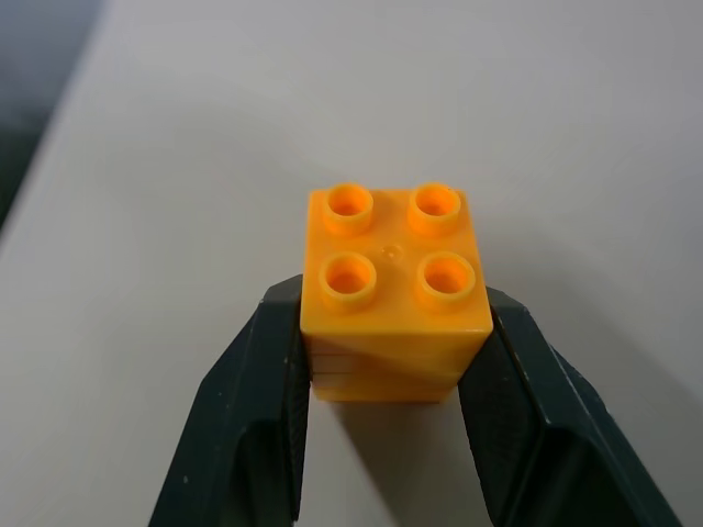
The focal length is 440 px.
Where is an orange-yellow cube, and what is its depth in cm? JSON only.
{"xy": [397, 323], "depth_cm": 7.0}
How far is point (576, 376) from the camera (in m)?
0.064
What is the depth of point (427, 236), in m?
0.080
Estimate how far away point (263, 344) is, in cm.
6.7
